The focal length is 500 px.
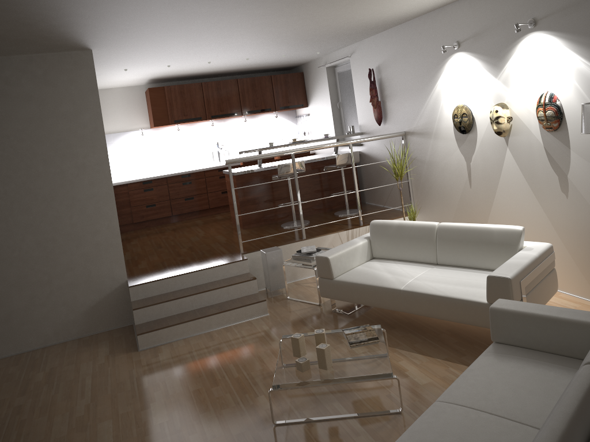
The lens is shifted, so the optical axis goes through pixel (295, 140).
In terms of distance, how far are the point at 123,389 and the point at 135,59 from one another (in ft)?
11.9

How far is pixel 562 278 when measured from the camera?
4.41 m

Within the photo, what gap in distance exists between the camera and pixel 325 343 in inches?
126

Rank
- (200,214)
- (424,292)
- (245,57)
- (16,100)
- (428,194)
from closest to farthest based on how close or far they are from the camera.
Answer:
(424,292)
(16,100)
(428,194)
(245,57)
(200,214)

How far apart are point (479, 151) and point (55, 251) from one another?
4321mm

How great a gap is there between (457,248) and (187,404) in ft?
8.02

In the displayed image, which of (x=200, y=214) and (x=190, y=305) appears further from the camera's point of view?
(x=200, y=214)

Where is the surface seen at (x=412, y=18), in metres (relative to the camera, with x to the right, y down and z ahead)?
(1.34, -1.40, 5.78)

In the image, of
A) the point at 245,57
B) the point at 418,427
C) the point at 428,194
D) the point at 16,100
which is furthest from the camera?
the point at 245,57

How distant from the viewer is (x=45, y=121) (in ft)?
16.0

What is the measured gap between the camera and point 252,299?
16.1 feet

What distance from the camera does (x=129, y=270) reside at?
18.1ft

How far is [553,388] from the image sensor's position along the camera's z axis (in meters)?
2.37

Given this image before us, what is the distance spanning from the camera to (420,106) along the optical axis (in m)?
5.96

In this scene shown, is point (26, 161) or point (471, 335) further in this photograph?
point (26, 161)

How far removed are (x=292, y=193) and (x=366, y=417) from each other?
3841mm

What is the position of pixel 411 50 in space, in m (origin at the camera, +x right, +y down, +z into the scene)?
(1.38, -1.06, 5.98)

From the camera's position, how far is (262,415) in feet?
10.4

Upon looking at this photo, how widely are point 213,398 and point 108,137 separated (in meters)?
5.90

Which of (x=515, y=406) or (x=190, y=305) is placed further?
(x=190, y=305)

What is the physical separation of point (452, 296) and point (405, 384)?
0.74m

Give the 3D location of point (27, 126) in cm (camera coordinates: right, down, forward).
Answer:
(-256, -13, 482)

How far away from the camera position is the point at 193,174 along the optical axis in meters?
8.33
